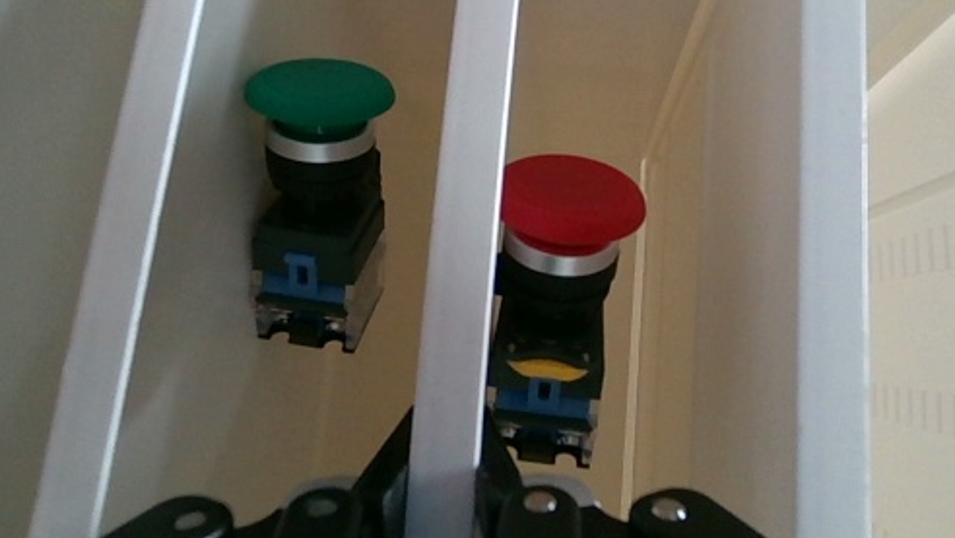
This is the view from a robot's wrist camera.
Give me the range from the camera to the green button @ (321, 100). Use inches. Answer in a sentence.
The green button @ (321, 100) is at a depth of 7.5 in.
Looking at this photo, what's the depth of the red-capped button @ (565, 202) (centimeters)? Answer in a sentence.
The red-capped button @ (565, 202) is at a depth of 17.5 cm.
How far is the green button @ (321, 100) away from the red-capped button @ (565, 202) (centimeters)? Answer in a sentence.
From the green button @ (321, 100) to the red-capped button @ (565, 202) it is 6.7 cm.
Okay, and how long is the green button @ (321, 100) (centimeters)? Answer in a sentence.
At its longest, the green button @ (321, 100) measures roughly 3.7 cm.
